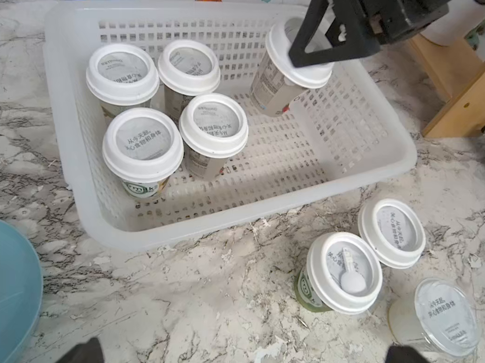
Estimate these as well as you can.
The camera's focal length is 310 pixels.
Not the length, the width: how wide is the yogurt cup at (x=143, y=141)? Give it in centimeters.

7 centimeters.

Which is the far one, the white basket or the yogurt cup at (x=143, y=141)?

The white basket.

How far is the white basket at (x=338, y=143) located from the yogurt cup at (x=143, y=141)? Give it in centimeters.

25 centimeters.

